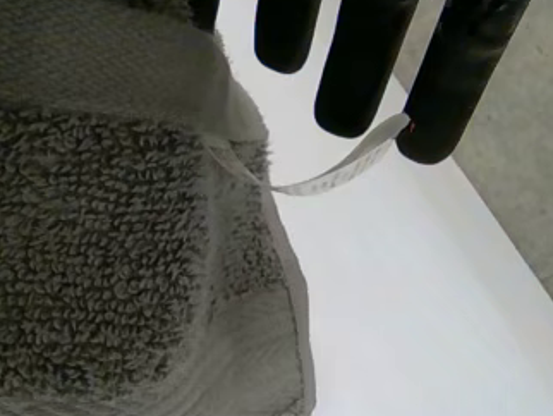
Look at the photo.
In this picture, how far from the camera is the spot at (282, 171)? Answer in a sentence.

The spot at (282, 171) appears at a camera distance of 43.3 centimeters.

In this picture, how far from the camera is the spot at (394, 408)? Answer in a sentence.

The spot at (394, 408) appears at a camera distance of 34.0 centimeters.

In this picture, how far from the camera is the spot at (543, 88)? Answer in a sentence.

The spot at (543, 88) appears at a camera distance of 68.5 centimeters.

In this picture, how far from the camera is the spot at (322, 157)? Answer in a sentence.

The spot at (322, 157) appears at a camera distance of 48.4 centimeters.

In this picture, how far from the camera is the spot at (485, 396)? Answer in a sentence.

The spot at (485, 396) appears at a camera distance of 41.7 centimeters.

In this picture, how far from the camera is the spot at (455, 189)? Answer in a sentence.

The spot at (455, 189) appears at a camera distance of 65.4 centimeters.

